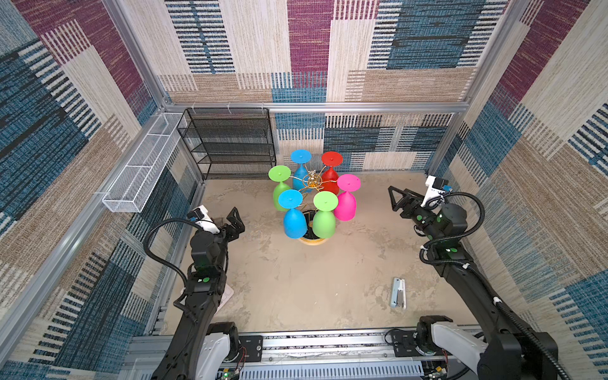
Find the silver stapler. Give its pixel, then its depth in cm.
(398, 288), 83.8 cm
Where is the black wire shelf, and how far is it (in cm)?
(225, 143), 111.3 cm
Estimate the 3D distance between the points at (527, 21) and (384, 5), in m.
0.422
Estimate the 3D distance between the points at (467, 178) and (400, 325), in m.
0.646
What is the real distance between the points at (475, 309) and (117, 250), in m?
0.944
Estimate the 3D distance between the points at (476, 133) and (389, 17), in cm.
53.9
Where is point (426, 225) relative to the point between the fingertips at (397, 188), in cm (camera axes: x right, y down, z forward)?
4.3, 10.5, -10.2
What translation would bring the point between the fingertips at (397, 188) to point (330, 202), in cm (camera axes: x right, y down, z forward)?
-21.7, 4.3, -3.7
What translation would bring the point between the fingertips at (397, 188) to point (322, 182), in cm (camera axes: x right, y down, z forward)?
-23.8, -2.2, 3.2
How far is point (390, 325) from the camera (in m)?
0.798
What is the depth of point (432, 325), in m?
0.646
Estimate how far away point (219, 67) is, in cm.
85.1
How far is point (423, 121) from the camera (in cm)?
104.7
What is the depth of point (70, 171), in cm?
58.0
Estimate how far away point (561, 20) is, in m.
0.611
